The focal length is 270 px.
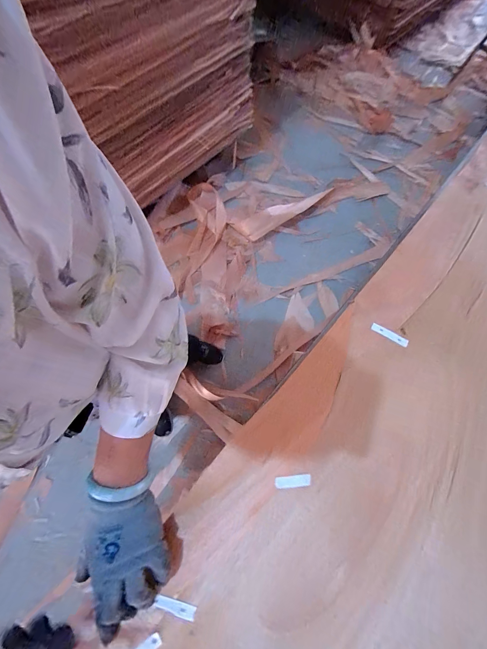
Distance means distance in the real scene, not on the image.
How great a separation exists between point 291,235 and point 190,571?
56.25 inches

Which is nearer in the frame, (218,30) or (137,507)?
(137,507)

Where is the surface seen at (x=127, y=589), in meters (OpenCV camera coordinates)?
(-0.120, 0.278, 0.302)

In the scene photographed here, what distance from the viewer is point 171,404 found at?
118.4 centimetres

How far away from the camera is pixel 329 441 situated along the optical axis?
0.39m

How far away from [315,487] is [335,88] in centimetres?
254.9

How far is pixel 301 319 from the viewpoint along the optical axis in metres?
1.29

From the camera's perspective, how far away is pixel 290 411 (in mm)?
409

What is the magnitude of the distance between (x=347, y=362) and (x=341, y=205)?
1.38 m

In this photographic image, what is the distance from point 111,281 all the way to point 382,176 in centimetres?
191.5

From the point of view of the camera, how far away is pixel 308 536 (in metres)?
0.35

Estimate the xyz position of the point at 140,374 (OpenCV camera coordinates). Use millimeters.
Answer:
(-95, 47, 267)

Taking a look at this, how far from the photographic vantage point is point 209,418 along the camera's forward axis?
44.86 inches

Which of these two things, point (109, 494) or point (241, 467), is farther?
point (241, 467)

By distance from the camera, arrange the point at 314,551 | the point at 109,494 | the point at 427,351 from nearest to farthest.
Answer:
the point at 109,494 < the point at 314,551 < the point at 427,351

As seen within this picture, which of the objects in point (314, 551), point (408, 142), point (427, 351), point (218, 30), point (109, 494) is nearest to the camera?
point (109, 494)

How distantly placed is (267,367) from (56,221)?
1.11 meters

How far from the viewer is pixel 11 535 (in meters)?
1.01

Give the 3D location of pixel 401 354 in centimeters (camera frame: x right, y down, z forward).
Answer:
(26.5, 4.9, 44.1)

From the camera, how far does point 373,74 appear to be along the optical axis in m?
1.87

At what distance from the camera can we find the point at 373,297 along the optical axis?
475 mm

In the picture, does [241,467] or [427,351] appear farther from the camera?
[427,351]

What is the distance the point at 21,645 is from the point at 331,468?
37.1 cm
